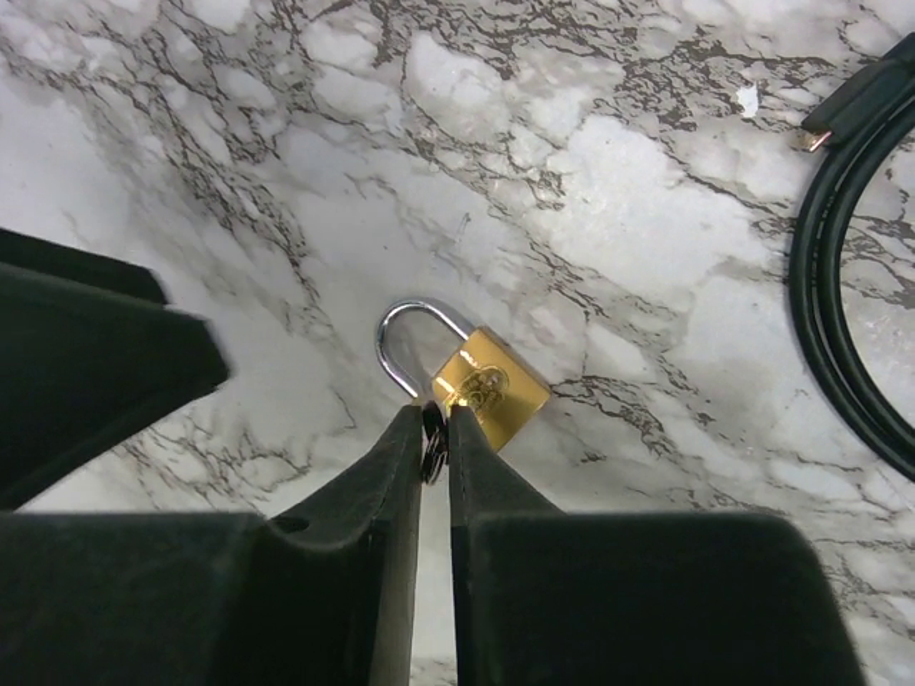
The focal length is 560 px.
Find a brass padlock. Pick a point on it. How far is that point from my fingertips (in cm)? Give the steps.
Where the fingertips would meet: pixel (438, 420), depth ≈ 14.9 cm
Brass padlock: pixel (483, 378), depth ≈ 17.3 cm
Forward = object depth - fingertip depth = 17.3 - 14.9 = 2.4 cm
Right of the fingertips ≈ 1.3 cm
Down from the fingertips ≈ -1.0 cm
Distance = sqrt(forward^2 + right^2 + down^2) = sqrt(2.4^2 + 1.3^2 + (-1.0)^2) = 2.9 cm
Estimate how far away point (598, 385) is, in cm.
17.5
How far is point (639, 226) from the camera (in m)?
0.17
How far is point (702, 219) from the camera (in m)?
0.16
